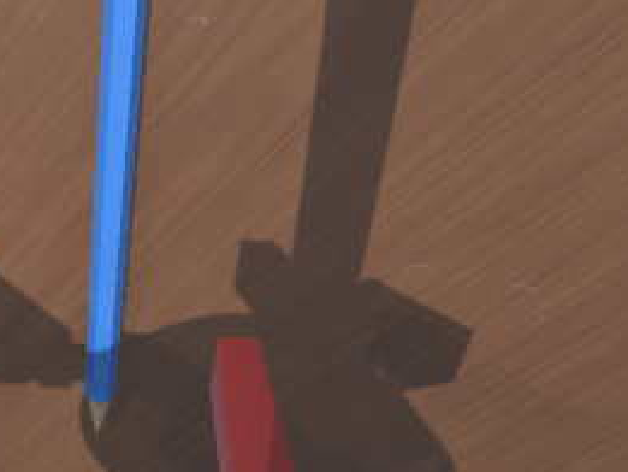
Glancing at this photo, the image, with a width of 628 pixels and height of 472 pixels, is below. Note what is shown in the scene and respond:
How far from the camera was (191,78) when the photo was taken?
0.516 ft

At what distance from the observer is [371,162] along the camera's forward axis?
17.9cm

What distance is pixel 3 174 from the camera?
164 millimetres

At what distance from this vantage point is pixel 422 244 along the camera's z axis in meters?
0.20

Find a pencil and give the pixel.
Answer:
(116,140)

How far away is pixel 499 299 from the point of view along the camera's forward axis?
0.21 metres
